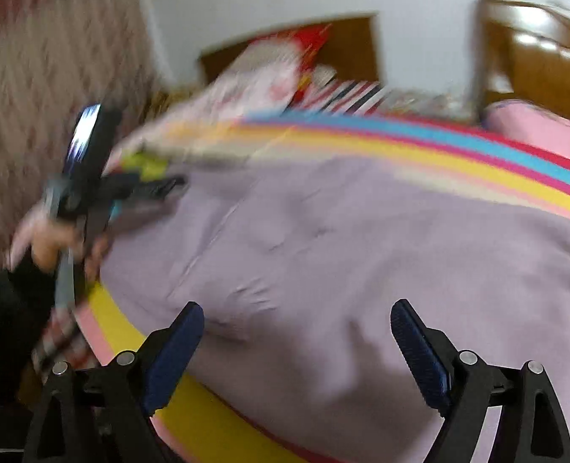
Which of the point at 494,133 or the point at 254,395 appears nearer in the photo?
the point at 254,395

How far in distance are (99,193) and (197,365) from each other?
0.633 feet

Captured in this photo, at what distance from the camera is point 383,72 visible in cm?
123.2

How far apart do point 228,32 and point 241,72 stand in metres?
0.65

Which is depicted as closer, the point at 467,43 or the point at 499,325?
the point at 499,325

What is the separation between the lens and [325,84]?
1.36 meters

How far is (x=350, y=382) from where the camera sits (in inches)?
5.17

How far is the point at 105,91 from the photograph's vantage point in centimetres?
153.4

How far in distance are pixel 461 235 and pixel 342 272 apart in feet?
0.36

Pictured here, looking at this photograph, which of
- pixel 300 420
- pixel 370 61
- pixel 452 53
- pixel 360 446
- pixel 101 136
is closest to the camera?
pixel 360 446

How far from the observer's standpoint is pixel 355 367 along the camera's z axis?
0.14 metres

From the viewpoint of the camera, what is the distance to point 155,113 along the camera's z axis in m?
1.78

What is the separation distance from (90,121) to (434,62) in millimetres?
1547

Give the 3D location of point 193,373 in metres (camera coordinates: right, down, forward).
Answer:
(-0.068, 0.102, 0.161)

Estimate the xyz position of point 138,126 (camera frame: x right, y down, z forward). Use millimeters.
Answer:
(-1278, -903, 1870)

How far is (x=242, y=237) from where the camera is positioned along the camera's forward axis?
0.840 ft

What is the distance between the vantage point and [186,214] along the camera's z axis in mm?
308

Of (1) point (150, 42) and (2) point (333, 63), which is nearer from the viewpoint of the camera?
(2) point (333, 63)

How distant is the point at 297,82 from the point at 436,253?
48.71 inches

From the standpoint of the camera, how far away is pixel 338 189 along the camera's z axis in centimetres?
26.9

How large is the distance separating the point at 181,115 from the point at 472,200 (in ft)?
4.95

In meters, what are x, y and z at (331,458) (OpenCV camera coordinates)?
(0.023, 0.126, 0.102)

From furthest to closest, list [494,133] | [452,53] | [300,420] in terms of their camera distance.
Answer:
[452,53]
[494,133]
[300,420]
